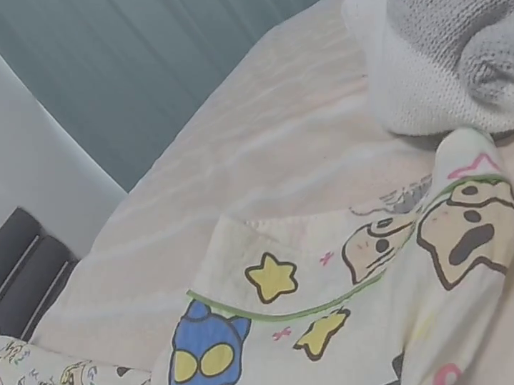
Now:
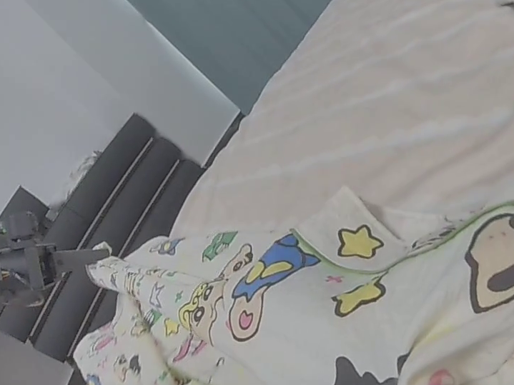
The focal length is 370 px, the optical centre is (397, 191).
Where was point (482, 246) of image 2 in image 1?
moved
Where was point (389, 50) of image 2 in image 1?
[225, 199]
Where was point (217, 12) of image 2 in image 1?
[110, 94]
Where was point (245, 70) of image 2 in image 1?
[142, 158]
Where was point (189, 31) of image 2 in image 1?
[81, 114]
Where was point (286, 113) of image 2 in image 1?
[105, 279]
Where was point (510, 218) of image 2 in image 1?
moved
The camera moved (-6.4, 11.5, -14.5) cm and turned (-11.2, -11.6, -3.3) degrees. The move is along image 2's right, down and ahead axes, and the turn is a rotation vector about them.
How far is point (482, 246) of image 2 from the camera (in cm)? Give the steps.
Match in image 1: it moved, so can't triangulate
Depth by eye: about 9.9 cm
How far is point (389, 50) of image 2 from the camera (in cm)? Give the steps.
Match in image 1: (225, 199)
Lens distortion: too large to triangulate
Depth by eye: about 43.0 cm
